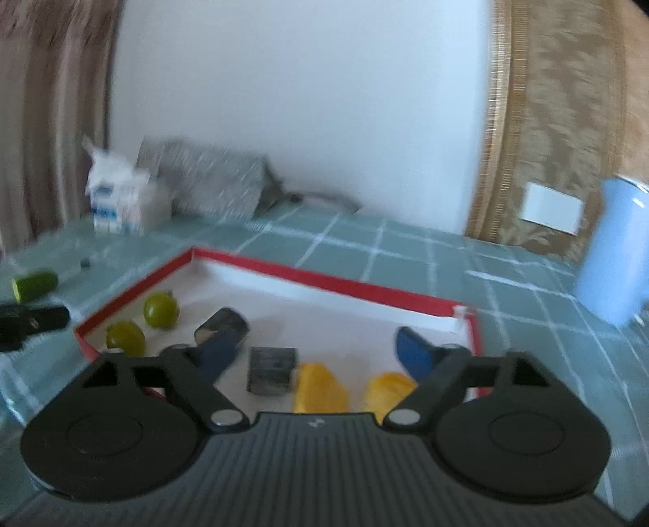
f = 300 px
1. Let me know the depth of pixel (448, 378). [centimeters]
~7.1 centimeters
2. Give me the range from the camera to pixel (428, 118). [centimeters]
~63.4 centimeters
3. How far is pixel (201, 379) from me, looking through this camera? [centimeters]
~7.1 centimeters
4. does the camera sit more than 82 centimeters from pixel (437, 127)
No
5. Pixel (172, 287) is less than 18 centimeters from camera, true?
No
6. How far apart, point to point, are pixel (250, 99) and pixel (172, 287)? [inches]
~24.6 inches
